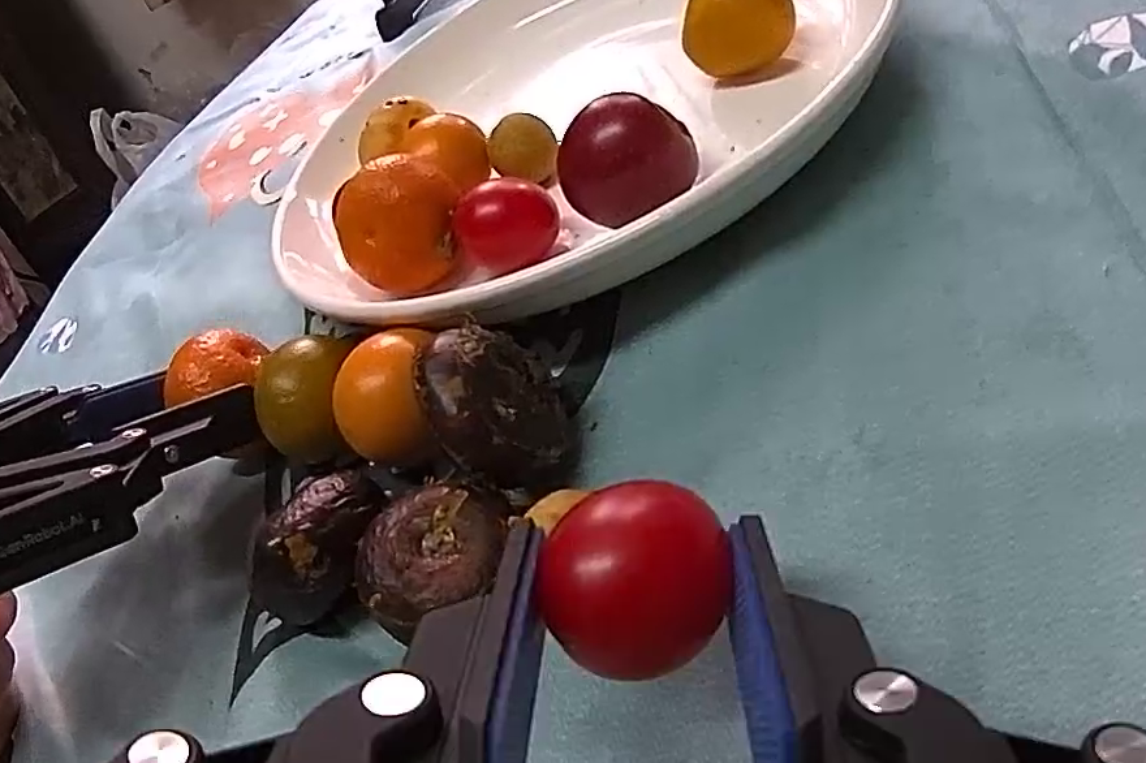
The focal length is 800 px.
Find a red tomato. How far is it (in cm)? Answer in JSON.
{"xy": [634, 573], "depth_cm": 10.6}
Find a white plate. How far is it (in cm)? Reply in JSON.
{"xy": [590, 21], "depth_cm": 36.1}
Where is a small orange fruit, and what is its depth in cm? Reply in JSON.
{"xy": [395, 208], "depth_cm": 24.2}
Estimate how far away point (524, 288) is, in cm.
19.7
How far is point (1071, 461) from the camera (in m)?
0.137
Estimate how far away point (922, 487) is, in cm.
14.9
